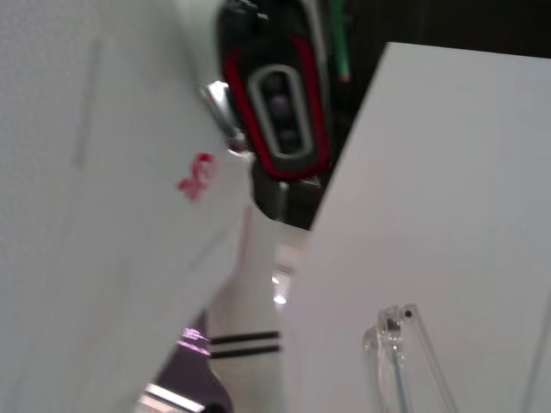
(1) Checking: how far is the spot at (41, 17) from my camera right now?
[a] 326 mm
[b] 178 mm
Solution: b
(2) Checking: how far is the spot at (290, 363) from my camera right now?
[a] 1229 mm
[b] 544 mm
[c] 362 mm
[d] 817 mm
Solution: d
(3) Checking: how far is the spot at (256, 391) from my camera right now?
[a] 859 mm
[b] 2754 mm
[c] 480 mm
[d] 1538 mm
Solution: c
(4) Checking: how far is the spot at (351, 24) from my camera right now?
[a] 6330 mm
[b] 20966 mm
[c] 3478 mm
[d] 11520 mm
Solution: c
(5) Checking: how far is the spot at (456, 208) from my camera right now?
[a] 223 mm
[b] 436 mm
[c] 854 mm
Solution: c
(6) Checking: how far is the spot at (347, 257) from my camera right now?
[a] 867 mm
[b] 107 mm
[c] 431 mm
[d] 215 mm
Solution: a
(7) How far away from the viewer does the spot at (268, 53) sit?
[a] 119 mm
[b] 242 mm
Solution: b
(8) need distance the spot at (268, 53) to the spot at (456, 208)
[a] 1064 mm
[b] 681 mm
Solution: b
